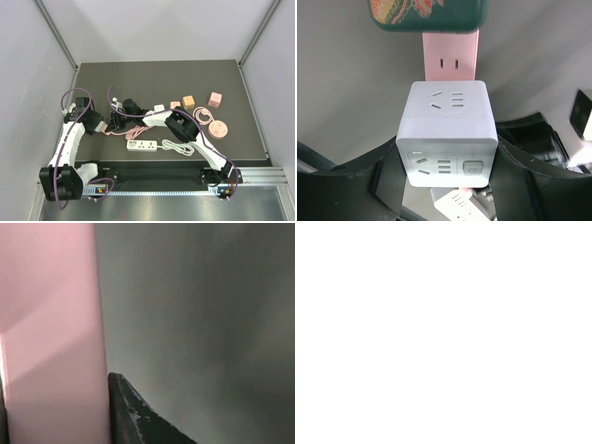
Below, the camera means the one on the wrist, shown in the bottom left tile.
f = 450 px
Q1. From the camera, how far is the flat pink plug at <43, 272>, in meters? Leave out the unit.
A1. 0.105

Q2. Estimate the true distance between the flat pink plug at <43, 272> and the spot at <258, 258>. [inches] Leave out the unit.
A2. 2.4

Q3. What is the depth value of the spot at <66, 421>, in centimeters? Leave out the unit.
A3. 11.0

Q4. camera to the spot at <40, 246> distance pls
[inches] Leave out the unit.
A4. 4.1

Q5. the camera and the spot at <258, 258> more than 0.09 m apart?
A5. Yes

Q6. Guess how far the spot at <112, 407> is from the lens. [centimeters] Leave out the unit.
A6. 12.2

